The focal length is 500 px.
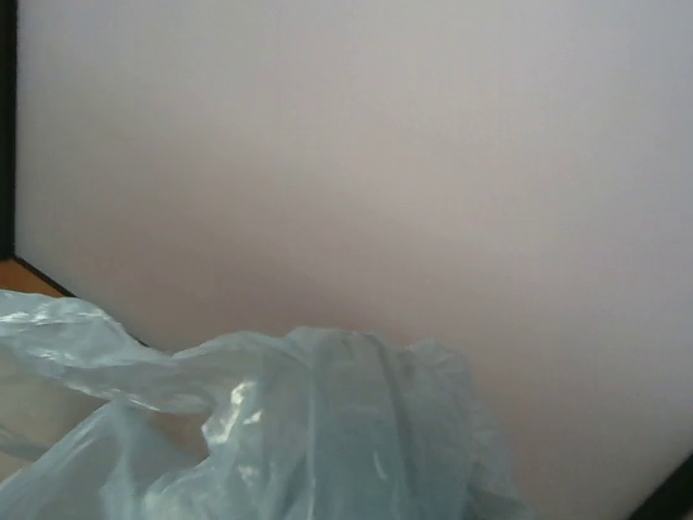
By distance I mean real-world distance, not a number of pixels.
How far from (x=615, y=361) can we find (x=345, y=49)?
0.490 metres

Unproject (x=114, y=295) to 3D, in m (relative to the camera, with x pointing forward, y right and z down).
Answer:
(0.943, -0.439, 0.067)

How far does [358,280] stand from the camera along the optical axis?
2.274 feet

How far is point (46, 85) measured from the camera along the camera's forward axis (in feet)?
2.801

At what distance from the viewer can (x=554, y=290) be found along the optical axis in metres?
0.575

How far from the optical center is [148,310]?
91.2 centimetres

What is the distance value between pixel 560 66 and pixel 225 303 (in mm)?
593

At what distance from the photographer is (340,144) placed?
639 millimetres

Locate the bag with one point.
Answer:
(320, 456)

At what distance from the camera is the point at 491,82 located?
0.532m

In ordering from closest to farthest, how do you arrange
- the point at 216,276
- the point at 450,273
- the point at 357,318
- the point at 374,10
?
the point at 374,10 < the point at 450,273 < the point at 357,318 < the point at 216,276

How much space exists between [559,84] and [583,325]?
0.903 ft

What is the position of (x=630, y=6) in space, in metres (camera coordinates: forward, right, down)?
(0.452, 0.268, -0.239)

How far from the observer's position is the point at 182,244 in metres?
0.821

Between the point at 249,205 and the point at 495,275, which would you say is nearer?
the point at 495,275

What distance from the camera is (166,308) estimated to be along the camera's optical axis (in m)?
0.889

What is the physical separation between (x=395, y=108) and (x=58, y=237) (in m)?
0.738

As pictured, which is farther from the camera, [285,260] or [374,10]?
[285,260]
